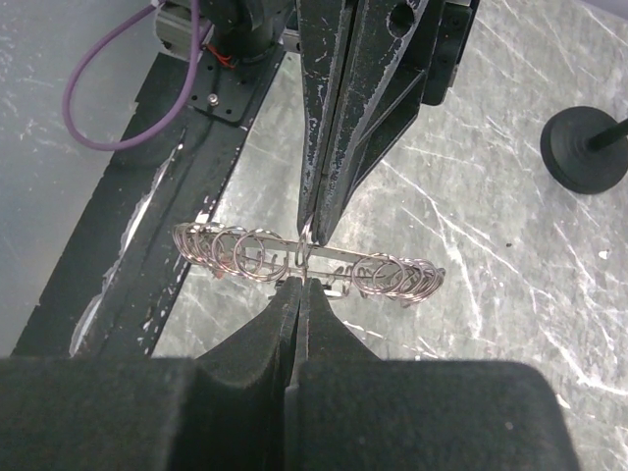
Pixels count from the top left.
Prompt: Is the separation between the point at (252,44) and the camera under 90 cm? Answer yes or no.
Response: yes

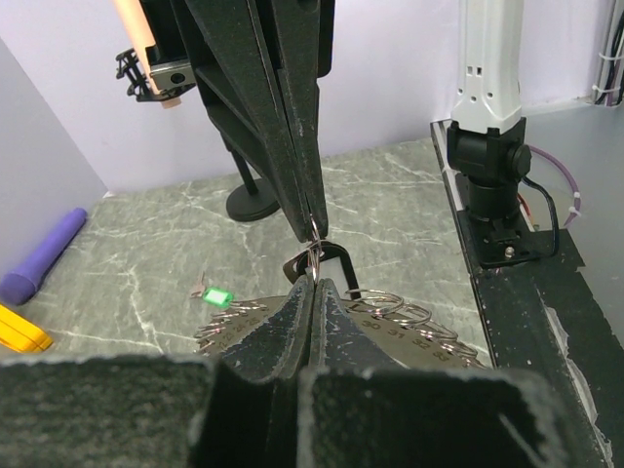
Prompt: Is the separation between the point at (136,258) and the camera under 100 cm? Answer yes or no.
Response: yes

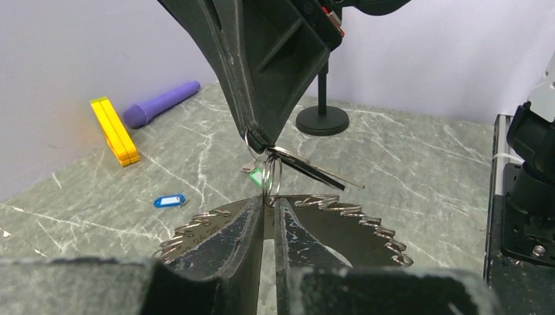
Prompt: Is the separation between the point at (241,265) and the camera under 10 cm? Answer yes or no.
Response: yes

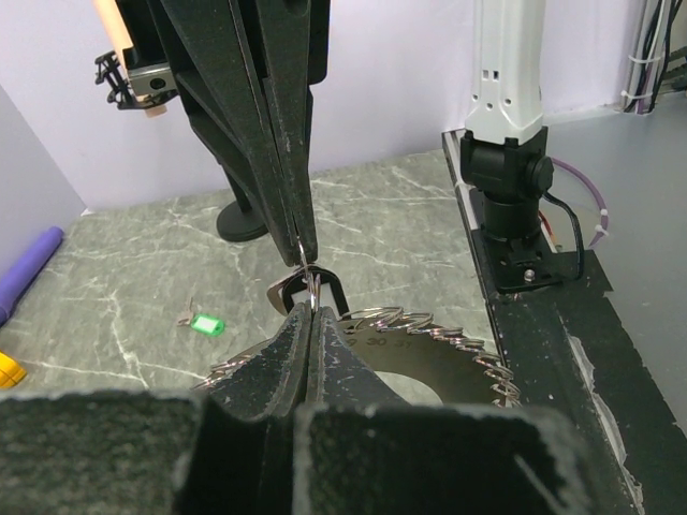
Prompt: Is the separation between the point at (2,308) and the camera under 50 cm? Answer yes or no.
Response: no

